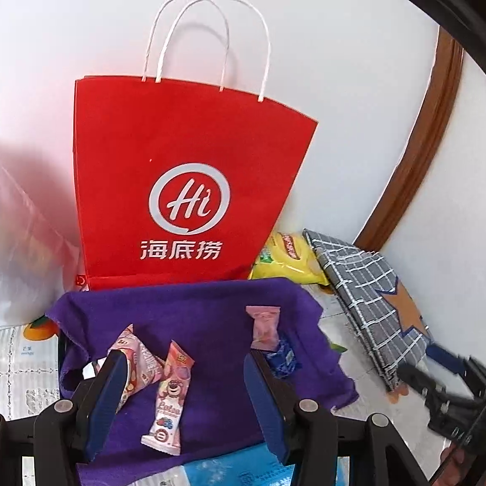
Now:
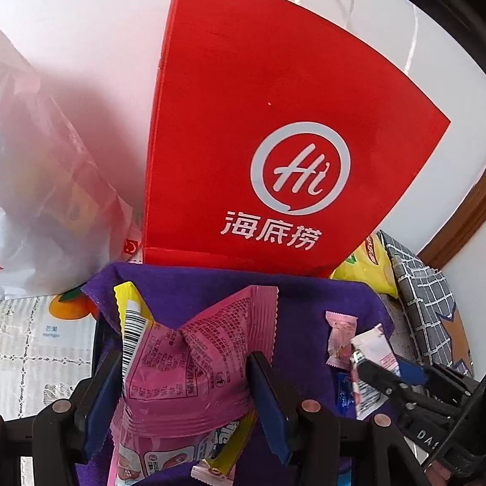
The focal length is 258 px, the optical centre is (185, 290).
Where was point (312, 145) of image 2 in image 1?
[191, 179]
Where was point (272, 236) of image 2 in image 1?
[181, 253]
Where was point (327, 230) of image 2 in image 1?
[226, 239]
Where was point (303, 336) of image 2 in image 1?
[228, 329]
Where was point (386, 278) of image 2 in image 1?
[310, 269]
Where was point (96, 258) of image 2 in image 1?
[54, 290]
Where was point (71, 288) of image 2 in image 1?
[38, 316]
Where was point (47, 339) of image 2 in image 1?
[25, 357]
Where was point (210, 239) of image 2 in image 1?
[134, 264]
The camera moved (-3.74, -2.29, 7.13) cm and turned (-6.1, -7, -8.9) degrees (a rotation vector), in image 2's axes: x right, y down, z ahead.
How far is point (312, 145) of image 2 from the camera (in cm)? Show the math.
Same point in image 1: (191, 179)
Lens distortion: too large to triangulate
Depth by eye ~ 14.3 cm
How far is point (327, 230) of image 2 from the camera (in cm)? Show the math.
Same point in image 1: (226, 239)
Lens distortion: too large to triangulate
Depth by eye ~ 21.0 cm
